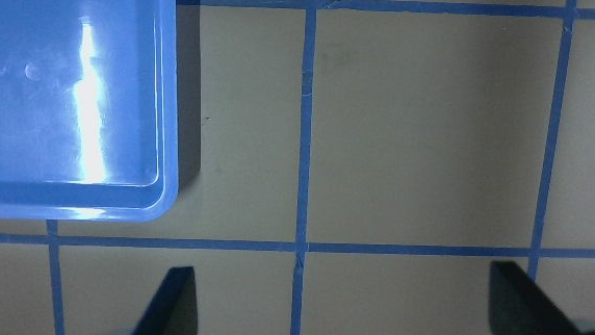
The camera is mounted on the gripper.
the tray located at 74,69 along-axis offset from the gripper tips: 11.5 inches
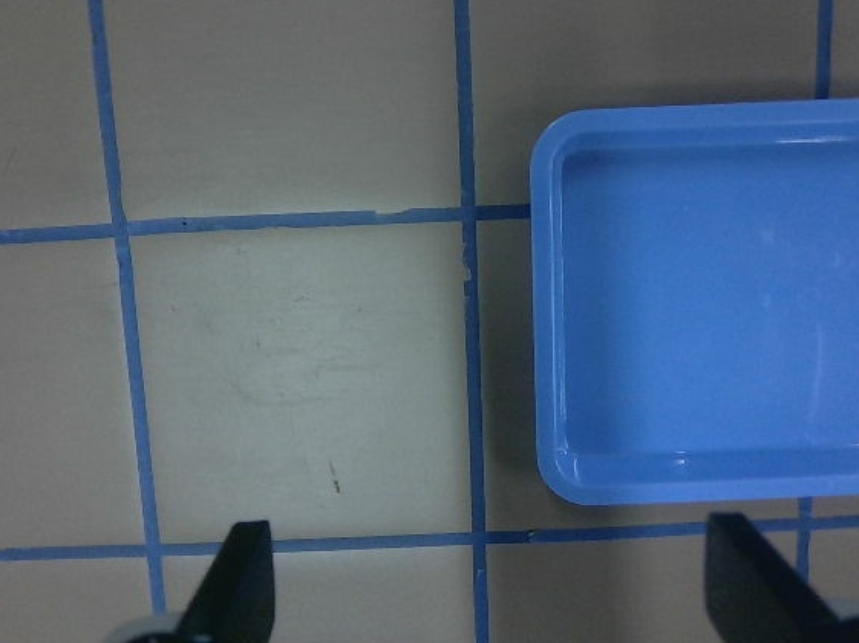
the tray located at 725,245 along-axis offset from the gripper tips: 13.2 inches
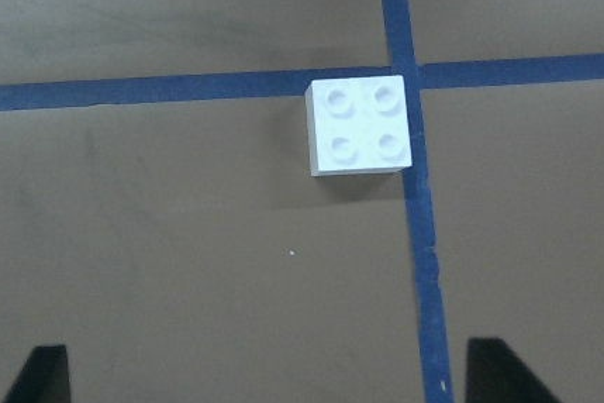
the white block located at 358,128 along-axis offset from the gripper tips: 2.6 inches
